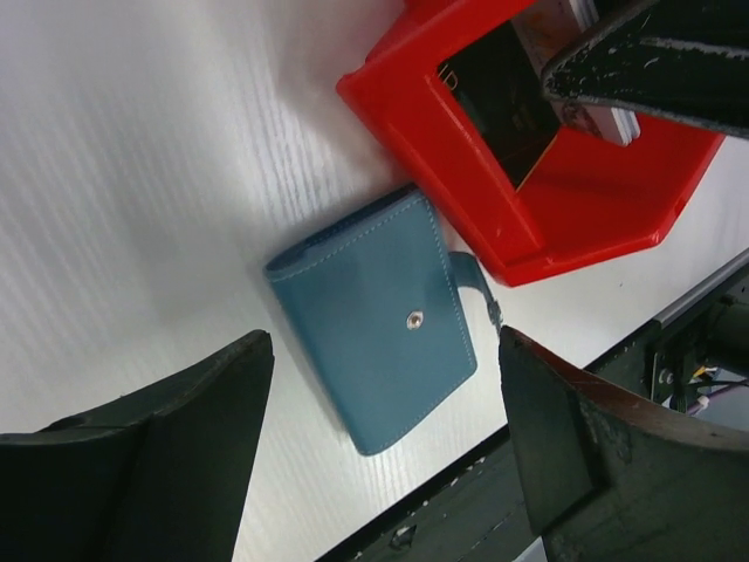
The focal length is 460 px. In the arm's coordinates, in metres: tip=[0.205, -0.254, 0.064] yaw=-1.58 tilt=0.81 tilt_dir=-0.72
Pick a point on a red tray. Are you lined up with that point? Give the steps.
Red tray: at (597, 201)
Spot straight below the gripper: (334, 310)
Gap right in the image ≈ 0.109 m
Gap up in the image ≈ 0.037 m
Image right, in the arm's axes = (cos(yaw), sin(yaw)) = (cos(-1.58), sin(-1.58)) = (-0.009, -1.000)
Image up, in the arm's axes = (-sin(yaw), cos(yaw)) = (1.000, -0.009)
Move = gap right × image right + gap up × image up = 0.109 × (-0.009, -1.000) + 0.037 × (1.000, -0.009) = (0.036, -0.109) m
Target = tip + move = (0.205, -0.254) + (0.036, -0.109) = (0.241, -0.363) m
Length of the move = √(0.036² + (-0.109)²) = 0.115 m
Lined up (within 0.02 m)? 0.115 ≥ 0.02, so no
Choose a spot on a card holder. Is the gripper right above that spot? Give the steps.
Card holder: at (365, 289)
Spot straight below the gripper: (334, 310)
Gap right in the image ≈ 0.014 m
Gap up in the image ≈ 0.005 m
Image right, in the arm's axes = (cos(yaw), sin(yaw)) = (cos(-1.58), sin(-1.58)) = (-0.009, -1.000)
Image up, in the arm's axes = (-sin(yaw), cos(yaw)) = (1.000, -0.009)
Move = gap right × image right + gap up × image up = 0.014 × (-0.009, -1.000) + 0.005 × (1.000, -0.009) = (0.005, -0.014) m
Target = tip + move = (0.205, -0.254) + (0.005, -0.014) = (0.210, -0.268) m
Length of the move = √(0.005² + (-0.014)²) = 0.015 m
Lined up (within 0.02 m)? 0.015 < 0.02, so yes
